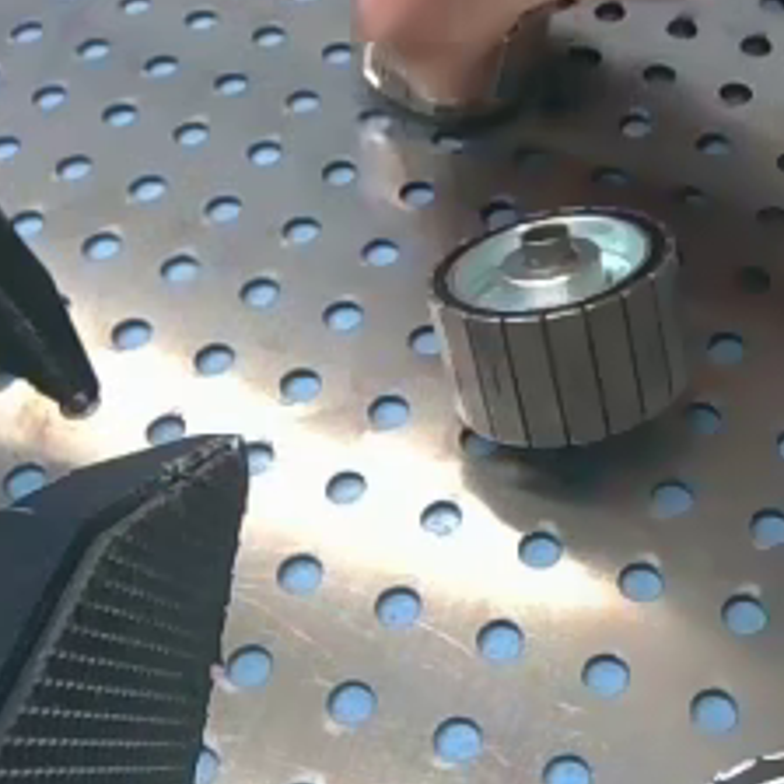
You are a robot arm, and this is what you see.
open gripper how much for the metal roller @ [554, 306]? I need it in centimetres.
3.5
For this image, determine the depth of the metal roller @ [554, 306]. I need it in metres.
0.196
